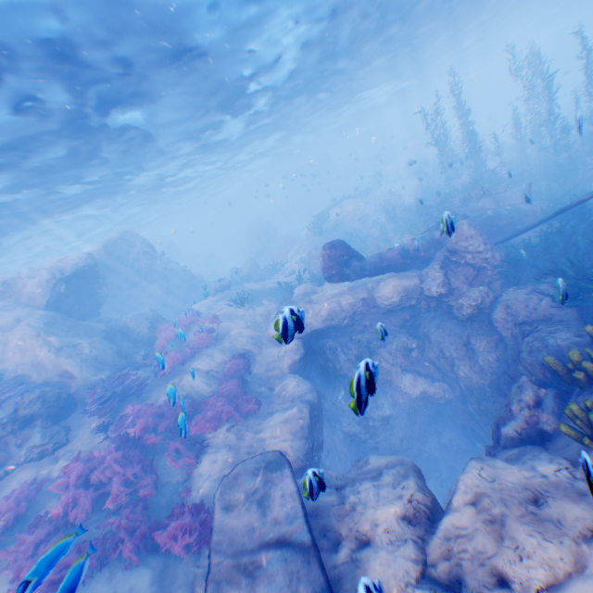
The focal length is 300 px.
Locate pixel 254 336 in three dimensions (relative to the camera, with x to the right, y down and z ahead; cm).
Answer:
(-230, 220, 1620)

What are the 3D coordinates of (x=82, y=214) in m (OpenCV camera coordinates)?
(-18.85, -7.21, 26.06)

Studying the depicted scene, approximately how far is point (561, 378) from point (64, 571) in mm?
11341

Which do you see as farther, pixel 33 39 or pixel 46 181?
pixel 46 181

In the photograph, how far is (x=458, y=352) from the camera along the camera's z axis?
11547 millimetres

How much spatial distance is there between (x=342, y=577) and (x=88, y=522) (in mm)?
7328

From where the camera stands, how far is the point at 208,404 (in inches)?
467

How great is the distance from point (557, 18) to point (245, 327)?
2780 inches

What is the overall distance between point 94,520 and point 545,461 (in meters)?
10.8

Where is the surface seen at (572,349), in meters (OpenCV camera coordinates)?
(5.36, 1.04, 5.77)

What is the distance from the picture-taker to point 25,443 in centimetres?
1023

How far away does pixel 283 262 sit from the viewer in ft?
94.1

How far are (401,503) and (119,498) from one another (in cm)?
790

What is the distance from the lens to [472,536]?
4453 mm

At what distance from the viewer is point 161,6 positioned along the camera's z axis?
921 centimetres

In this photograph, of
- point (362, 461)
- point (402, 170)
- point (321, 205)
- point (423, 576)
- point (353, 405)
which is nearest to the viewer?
point (353, 405)

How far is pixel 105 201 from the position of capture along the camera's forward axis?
25.7 m

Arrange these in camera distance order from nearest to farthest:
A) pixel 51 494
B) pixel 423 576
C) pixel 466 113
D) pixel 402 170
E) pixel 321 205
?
pixel 423 576 → pixel 51 494 → pixel 466 113 → pixel 402 170 → pixel 321 205

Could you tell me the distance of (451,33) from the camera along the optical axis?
27016mm

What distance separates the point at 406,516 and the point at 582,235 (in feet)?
36.0

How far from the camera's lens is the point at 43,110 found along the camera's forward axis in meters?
11.1

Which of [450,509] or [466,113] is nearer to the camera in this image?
[450,509]

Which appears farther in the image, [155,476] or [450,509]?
[155,476]
